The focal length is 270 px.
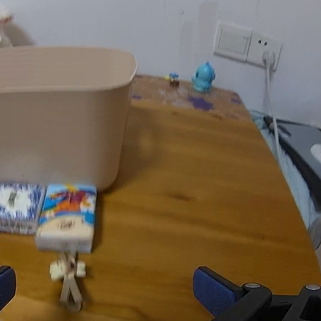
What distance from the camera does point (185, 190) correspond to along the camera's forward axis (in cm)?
32.4

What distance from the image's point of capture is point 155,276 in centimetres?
21.8

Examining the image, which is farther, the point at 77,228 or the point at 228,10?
the point at 228,10

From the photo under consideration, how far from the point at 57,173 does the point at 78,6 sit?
1.850ft

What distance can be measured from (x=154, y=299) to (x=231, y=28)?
664 mm

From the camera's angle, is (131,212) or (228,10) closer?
(131,212)

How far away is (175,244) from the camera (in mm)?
252

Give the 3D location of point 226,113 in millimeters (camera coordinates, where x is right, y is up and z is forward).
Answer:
(140, 101, 573)

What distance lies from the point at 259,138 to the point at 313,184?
0.154 meters

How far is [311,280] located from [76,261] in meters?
0.234

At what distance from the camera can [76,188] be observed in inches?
10.21

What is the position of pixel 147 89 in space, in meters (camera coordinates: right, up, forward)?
(-0.025, 0.158, 0.610)

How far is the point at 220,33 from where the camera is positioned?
25.84 inches

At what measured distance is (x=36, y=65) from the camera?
1.238 ft

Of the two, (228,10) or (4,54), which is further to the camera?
(228,10)

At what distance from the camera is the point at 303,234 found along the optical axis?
0.297 meters

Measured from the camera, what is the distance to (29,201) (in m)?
0.234
